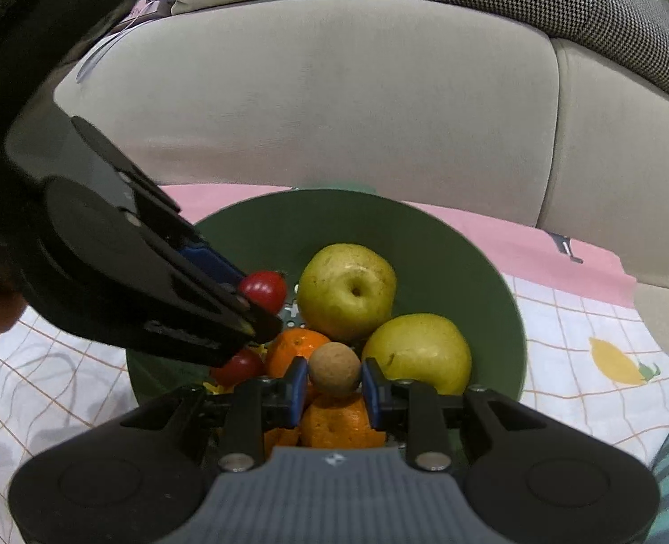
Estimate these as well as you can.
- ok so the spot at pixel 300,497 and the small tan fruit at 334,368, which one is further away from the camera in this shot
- the small tan fruit at 334,368
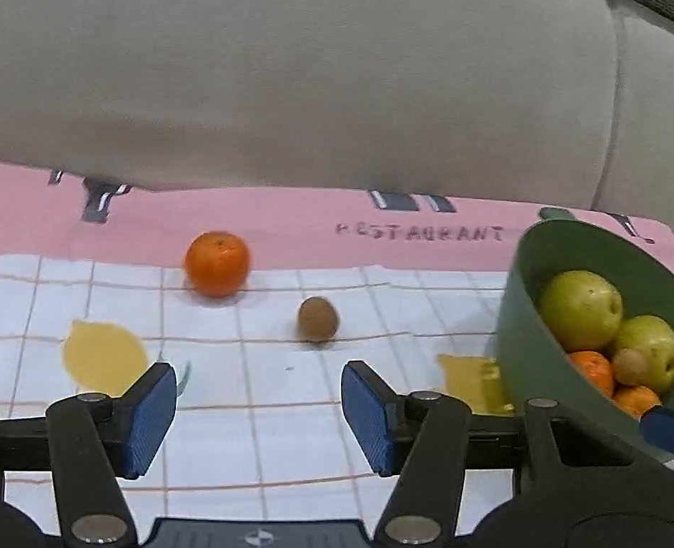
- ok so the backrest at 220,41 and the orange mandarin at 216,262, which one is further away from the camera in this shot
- the backrest
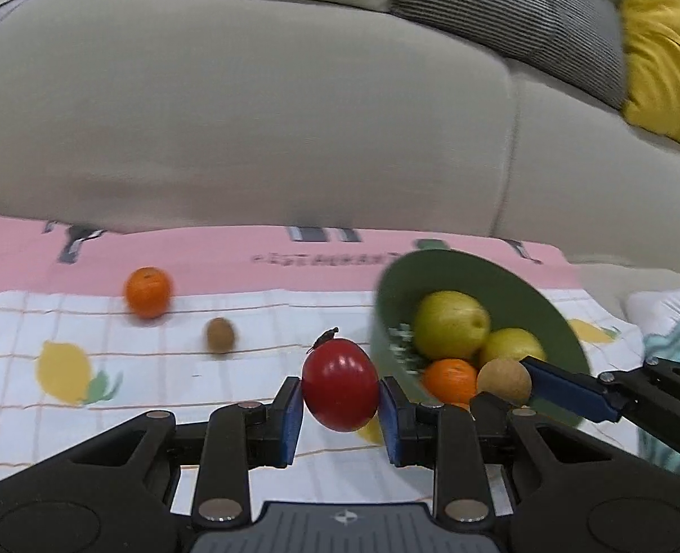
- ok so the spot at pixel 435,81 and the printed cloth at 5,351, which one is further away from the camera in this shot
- the spot at pixel 435,81
